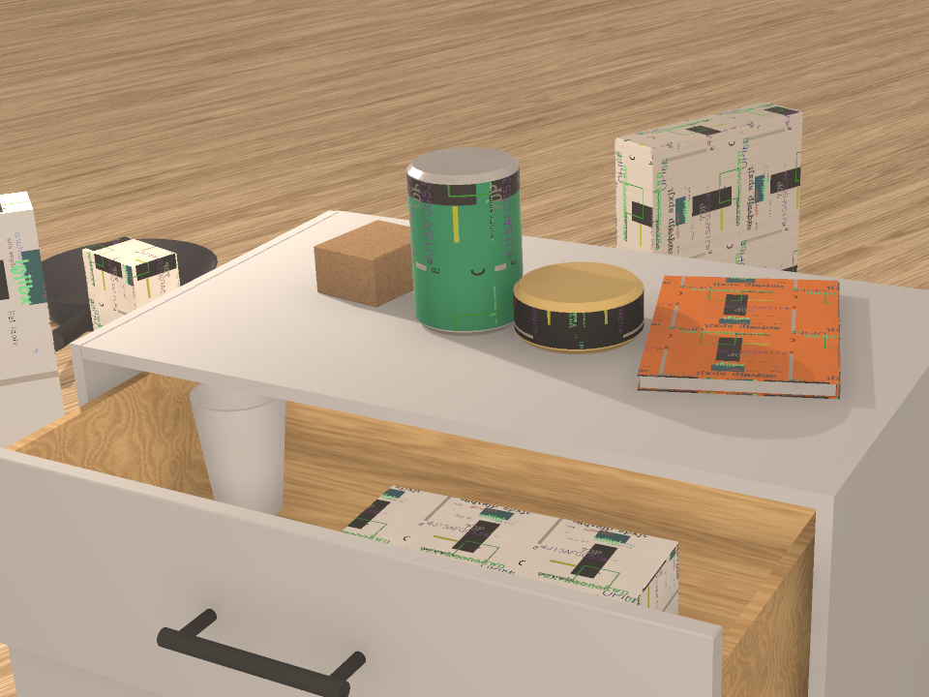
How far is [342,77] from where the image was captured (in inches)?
123.87

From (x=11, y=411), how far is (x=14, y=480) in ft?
1.713

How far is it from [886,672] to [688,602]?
0.131 metres

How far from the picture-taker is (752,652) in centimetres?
80.7

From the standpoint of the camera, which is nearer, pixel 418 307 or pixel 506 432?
pixel 506 432

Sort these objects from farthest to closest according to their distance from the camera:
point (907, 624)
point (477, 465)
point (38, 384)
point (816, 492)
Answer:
point (38, 384) → point (477, 465) → point (907, 624) → point (816, 492)

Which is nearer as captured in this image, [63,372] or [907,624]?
[907,624]

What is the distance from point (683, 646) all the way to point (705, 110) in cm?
213.2

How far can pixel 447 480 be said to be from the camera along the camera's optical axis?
1.193 metres

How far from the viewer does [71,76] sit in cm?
326.4

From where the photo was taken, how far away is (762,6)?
3618 millimetres

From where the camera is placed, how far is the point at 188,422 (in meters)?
1.172

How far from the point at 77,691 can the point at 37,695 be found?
0.041 m

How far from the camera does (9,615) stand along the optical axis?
1002mm

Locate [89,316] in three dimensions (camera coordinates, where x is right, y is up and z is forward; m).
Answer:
(-0.430, 0.037, 1.851)

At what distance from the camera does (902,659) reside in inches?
41.39

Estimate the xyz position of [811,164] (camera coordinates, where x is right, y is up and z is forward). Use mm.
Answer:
(530, 281, 2463)
